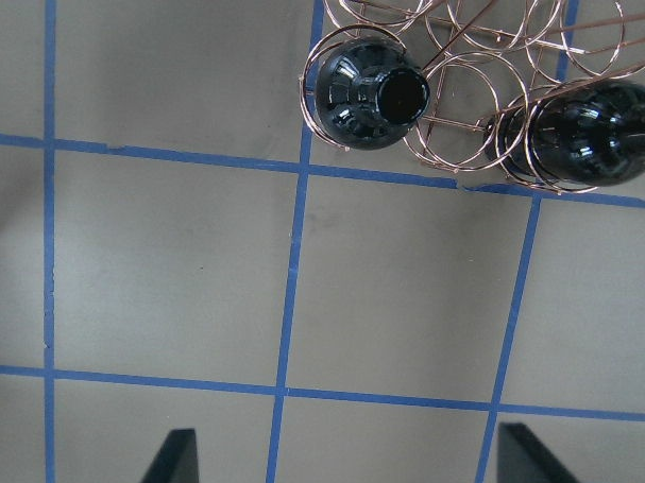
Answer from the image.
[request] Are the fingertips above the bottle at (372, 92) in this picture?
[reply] No
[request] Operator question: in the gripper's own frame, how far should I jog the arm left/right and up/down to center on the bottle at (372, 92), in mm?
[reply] 19 millimetres right and 125 millimetres up
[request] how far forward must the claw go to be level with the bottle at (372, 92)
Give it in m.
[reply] Approximately 0.088 metres
